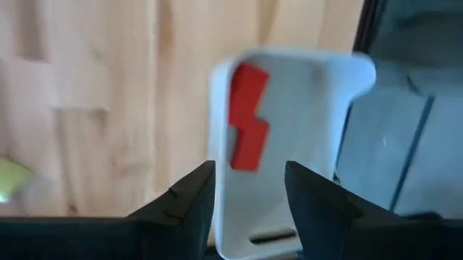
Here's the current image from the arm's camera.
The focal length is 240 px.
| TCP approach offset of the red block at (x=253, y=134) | 14.7 centimeters |
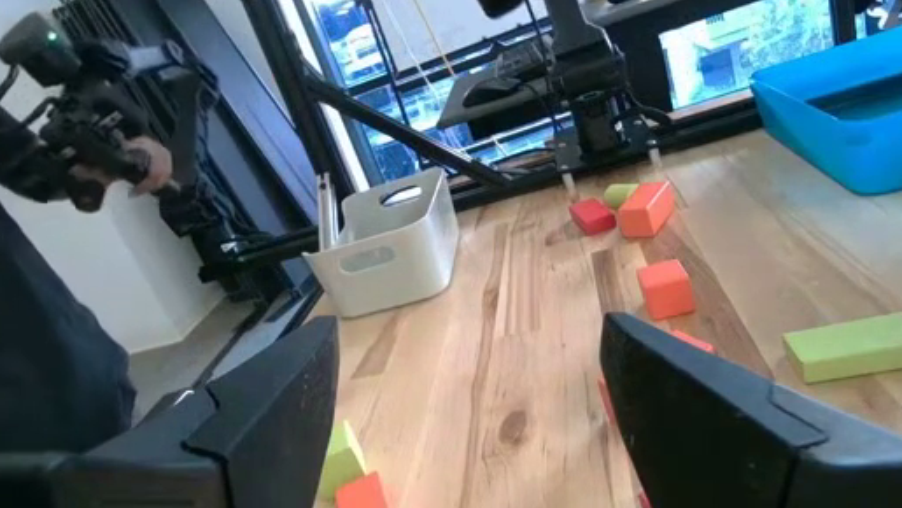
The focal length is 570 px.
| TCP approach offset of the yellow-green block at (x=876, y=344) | 16.5 centimeters |
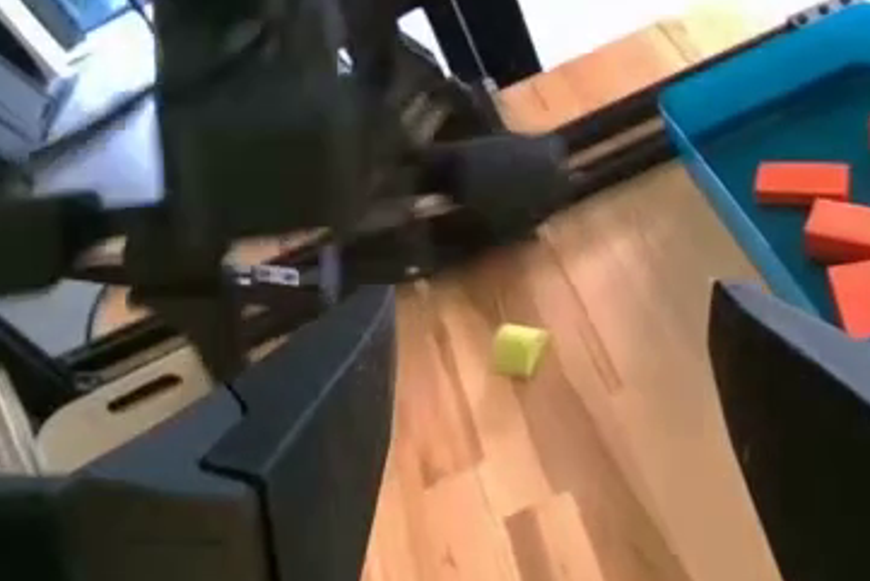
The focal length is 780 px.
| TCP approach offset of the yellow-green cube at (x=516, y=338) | 37.1 centimeters |
